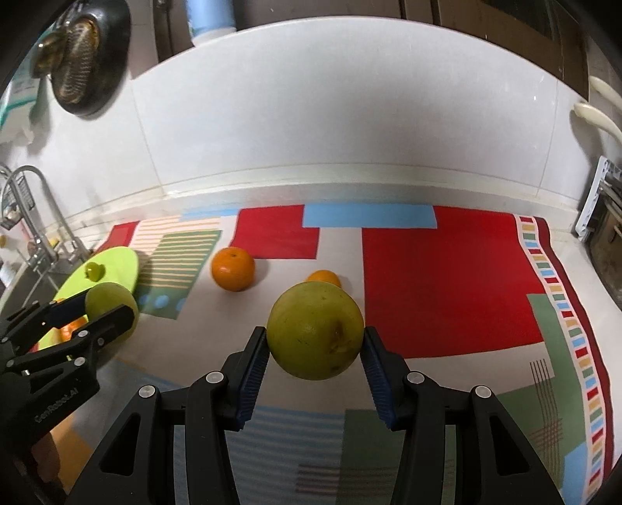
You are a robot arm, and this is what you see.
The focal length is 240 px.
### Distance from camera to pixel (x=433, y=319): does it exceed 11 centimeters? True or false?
true

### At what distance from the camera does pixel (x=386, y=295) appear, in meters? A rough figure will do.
0.20 meters

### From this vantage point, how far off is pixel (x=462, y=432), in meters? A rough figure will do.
0.05 meters

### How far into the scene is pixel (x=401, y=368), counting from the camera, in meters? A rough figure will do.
0.08 meters

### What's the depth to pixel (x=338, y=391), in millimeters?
145 millimeters

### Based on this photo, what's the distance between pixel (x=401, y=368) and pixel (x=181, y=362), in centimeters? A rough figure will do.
17 centimeters

